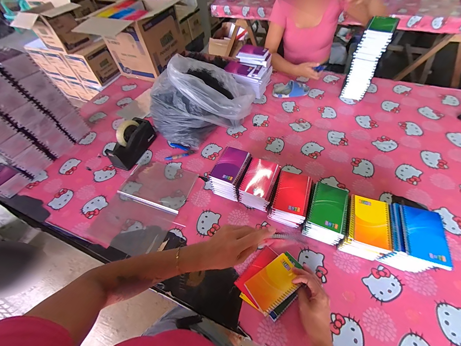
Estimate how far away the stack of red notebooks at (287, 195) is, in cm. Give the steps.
Edges: (300, 174), (285, 225)
Physical size ≈ 15.9 cm
Size in the image = √((300 - 285)² + (225 - 174)²) = 53 px
Focal length ≈ 200 px
Distance = focal length · physical size / size in the image = 200 · 15.9 / 53 = 60.0 cm
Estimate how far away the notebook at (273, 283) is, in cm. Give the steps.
Edges: (256, 304), (301, 265)
Physical size ≈ 15.0 cm
Size in the image = √((301 - 256)² + (304 - 265)²) = 60 px
Distance = focal length · physical size / size in the image = 200 · 15.0 / 60 = 50.0 cm
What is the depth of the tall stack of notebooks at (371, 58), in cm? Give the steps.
Edges: (386, 16), (345, 102)
Physical size ≈ 39.1 cm
Size in the image = √((386 - 345)² + (102 - 16)²) = 95 px
Distance = focal length · physical size / size in the image = 200 · 39.1 / 95 = 82.3 cm
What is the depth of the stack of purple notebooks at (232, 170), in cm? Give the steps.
Edges: (235, 148), (220, 196)
Physical size ≈ 16.7 cm
Size in the image = √((235 - 220)² + (196 - 148)²) = 50 px
Distance = focal length · physical size / size in the image = 200 · 16.7 / 50 = 66.8 cm
